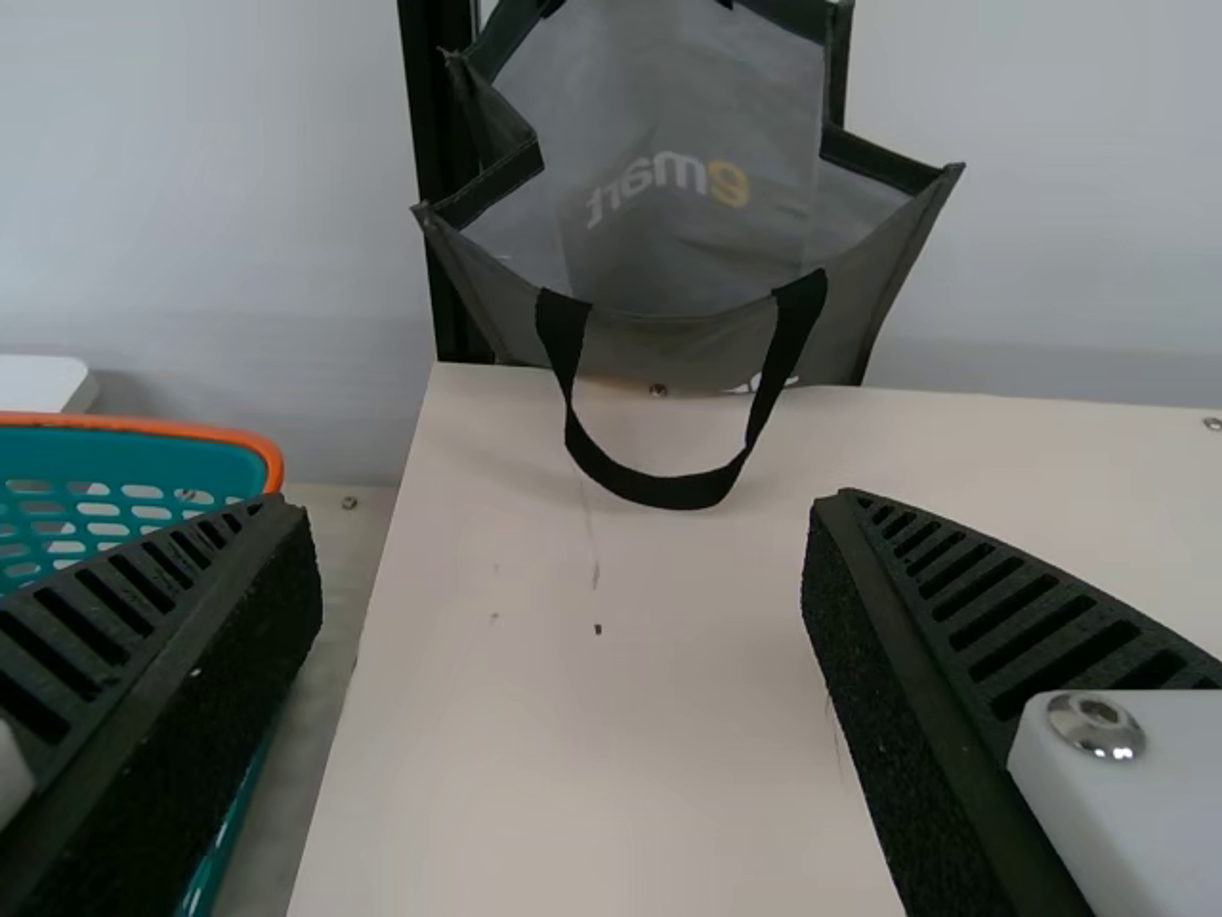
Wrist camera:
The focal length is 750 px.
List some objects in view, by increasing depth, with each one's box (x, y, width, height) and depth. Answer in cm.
1. teal plastic basket: [0, 413, 283, 504], 46.3 cm
2. gray tote bag: [414, 0, 548, 510], 61.1 cm

